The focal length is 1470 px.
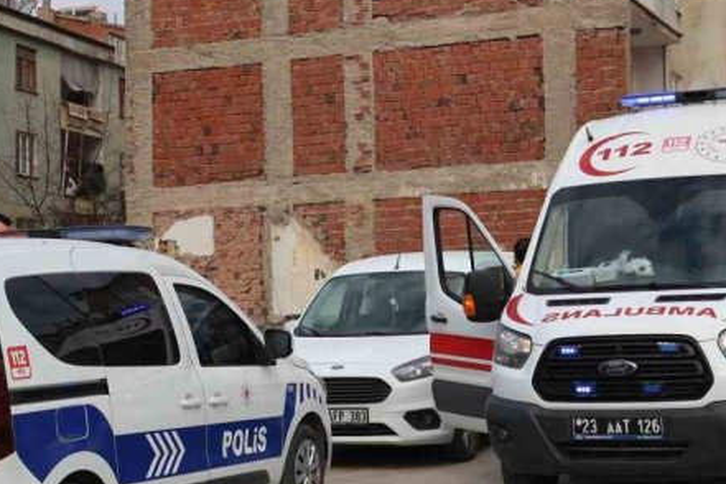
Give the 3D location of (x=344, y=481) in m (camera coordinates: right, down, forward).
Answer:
(-0.14, 1.90, 11.80)

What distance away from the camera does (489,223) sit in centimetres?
2692

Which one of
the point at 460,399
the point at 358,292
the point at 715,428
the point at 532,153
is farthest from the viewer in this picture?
the point at 532,153

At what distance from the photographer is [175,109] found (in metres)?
29.9

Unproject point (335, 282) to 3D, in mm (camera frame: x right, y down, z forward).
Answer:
(-268, 384, 14143)

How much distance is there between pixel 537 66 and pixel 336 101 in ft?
13.2

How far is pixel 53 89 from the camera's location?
5075 cm

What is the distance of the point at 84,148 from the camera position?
5325 cm

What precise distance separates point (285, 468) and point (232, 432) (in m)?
0.85

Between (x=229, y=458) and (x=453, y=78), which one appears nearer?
(x=229, y=458)

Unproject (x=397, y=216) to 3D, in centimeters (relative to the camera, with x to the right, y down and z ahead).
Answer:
(65, -49, 2788)

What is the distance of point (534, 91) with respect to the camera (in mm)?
26807

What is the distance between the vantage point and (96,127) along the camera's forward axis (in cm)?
5329

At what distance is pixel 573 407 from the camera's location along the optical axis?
9.24 meters

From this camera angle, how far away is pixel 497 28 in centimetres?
2717

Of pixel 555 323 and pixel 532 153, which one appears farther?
pixel 532 153

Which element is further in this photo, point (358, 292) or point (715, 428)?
point (358, 292)

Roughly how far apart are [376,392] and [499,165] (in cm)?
1523

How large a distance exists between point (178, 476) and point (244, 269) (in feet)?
67.9

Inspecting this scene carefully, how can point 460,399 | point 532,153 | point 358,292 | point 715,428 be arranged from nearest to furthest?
1. point 715,428
2. point 460,399
3. point 358,292
4. point 532,153

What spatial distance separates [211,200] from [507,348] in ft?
66.7

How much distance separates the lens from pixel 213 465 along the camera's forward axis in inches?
350

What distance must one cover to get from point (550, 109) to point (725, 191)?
54.6ft
